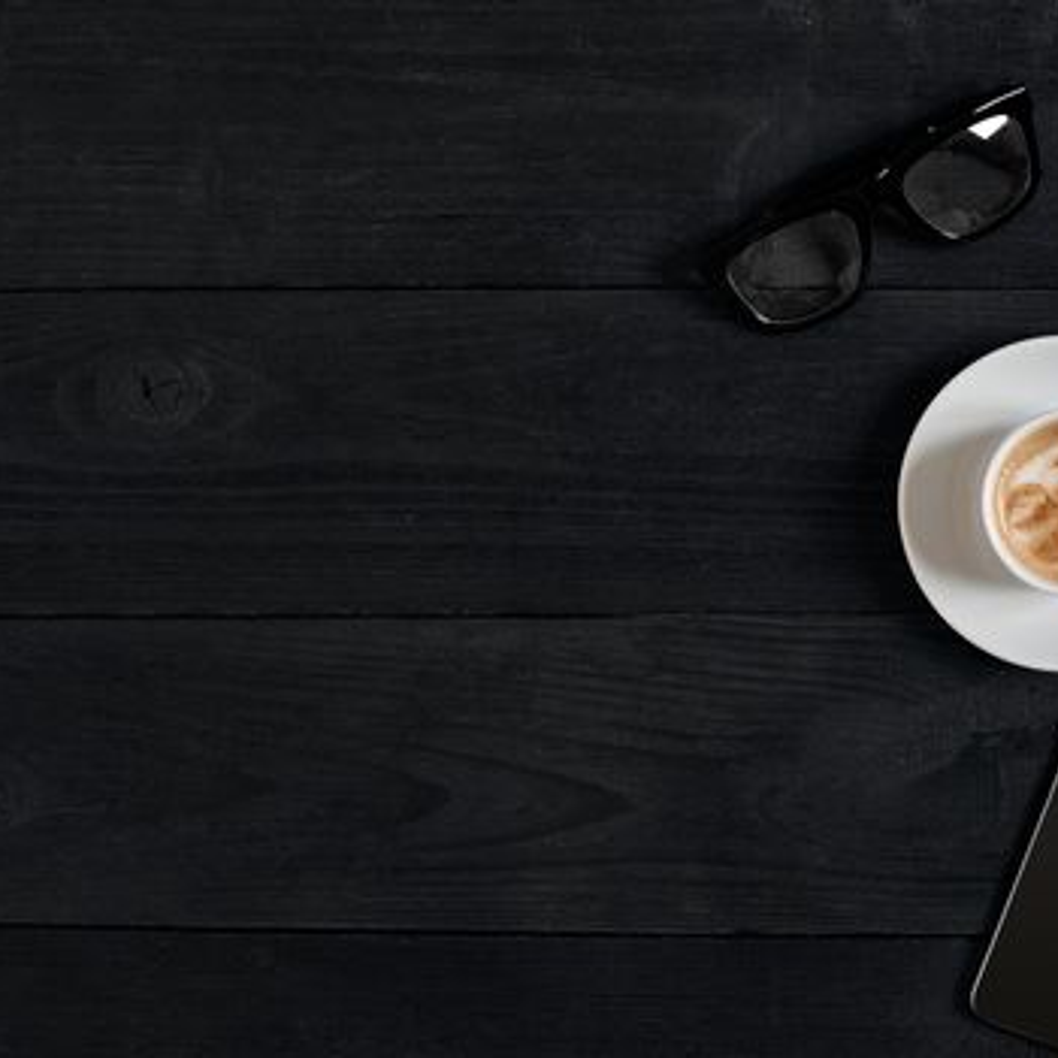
Input: depth from camera for the sunglasses lens located at 799,267
In inches, please.
Output: 38.2 inches
Input: Can you tell how far the black sunglasses located at 899,179 is from the camera in inches?
Output: 37.8 inches
Input: How far from the camera would you say the white saucer located at 956,491 is in inches?
Output: 37.7 inches
Input: I'd like the distance from the camera to the spot at pixel 890,512. In inches, please.
Output: 38.5 inches
Input: How far is the white saucer located at 956,491 located from the black sunglasses located at 899,179 in inches?
Output: 5.2 inches
Input: Tell me if the spot at pixel 46,717 is nearer to the camera than 20 inches.
Output: no
